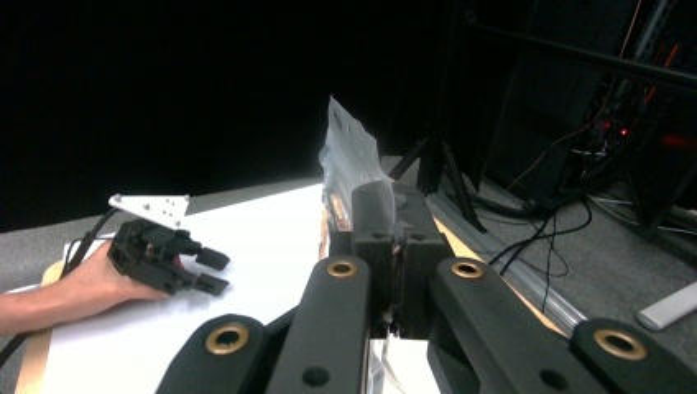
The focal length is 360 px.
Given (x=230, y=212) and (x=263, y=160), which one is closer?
(x=230, y=212)

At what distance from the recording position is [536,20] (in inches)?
51.72

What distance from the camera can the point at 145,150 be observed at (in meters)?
1.20

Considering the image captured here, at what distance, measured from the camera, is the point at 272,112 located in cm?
129.9

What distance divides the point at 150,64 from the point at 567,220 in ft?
5.79

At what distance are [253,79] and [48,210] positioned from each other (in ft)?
2.71

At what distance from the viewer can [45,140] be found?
42.25 inches

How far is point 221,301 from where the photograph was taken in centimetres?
46.0

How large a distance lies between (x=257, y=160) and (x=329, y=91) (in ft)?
1.26

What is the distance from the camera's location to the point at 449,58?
1365 mm

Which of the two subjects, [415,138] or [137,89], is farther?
[415,138]

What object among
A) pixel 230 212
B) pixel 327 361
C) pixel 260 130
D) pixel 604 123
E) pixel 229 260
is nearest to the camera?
pixel 327 361

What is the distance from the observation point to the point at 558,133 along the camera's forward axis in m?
1.40

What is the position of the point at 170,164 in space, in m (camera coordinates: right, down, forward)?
(-0.630, -0.112, 1.263)

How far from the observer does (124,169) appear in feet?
3.98

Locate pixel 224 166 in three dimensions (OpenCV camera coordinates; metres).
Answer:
(-0.466, -0.113, 1.348)

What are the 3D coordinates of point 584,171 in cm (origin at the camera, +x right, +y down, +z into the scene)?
(109.4, -11.6, 164.1)

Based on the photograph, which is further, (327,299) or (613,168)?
(613,168)

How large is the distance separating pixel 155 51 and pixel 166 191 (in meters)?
0.50

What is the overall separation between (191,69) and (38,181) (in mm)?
607

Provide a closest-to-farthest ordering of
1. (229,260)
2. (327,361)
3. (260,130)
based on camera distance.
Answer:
1. (327,361)
2. (229,260)
3. (260,130)

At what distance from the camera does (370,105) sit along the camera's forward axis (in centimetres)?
145.5

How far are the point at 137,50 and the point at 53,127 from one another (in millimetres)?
348
